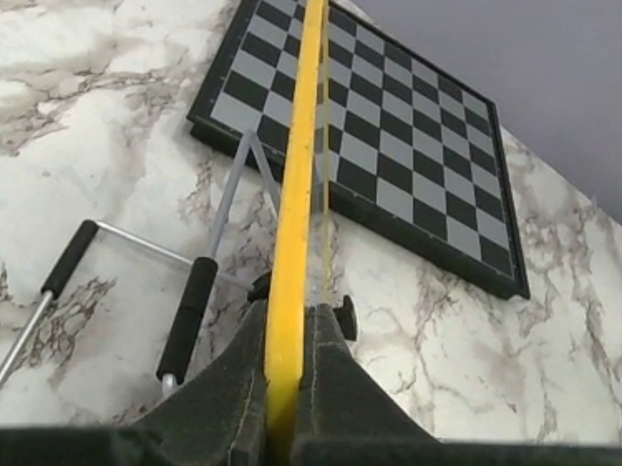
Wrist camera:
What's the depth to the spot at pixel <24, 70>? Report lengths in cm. 43.5 centimeters from the camera.
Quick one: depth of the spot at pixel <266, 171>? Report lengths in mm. The spot at pixel <266, 171> sits about 486 millimeters away.
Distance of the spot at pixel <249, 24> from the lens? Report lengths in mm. I'd estimate 588 millimeters.
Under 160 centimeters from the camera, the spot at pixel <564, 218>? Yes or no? Yes.
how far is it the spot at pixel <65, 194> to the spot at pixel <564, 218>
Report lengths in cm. roughly 55.1 centimeters
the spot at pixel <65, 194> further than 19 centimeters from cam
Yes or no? Yes.
